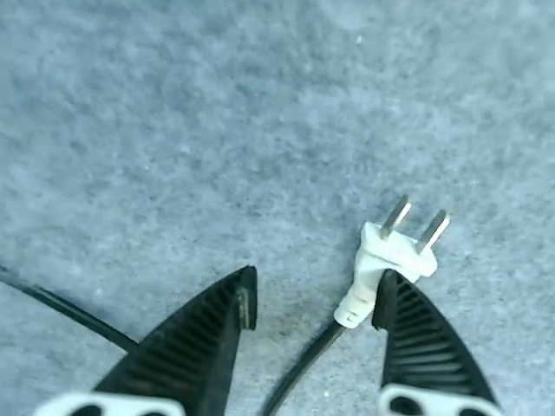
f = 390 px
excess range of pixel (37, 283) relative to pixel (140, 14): 4.3 centimeters
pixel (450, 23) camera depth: 9.3 centimeters
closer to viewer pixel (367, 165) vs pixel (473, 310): pixel (367, 165)
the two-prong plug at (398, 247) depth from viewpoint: 12.2 centimeters
